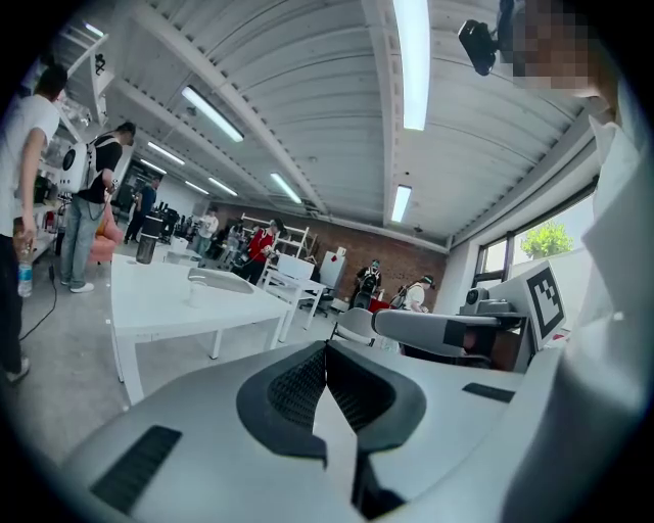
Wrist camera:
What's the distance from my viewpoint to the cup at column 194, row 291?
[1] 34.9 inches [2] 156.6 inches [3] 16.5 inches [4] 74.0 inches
3
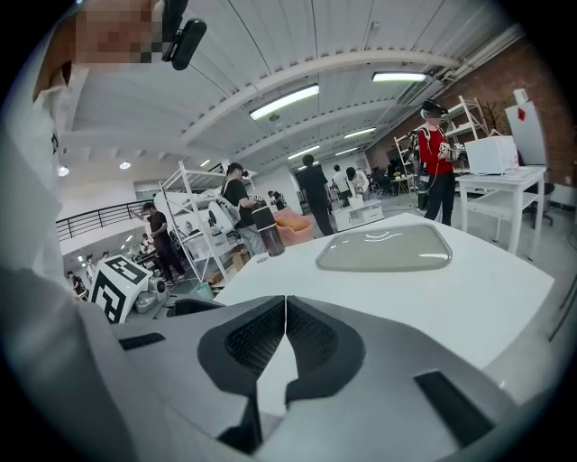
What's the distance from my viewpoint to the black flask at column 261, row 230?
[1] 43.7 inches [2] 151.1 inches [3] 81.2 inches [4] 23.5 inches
4
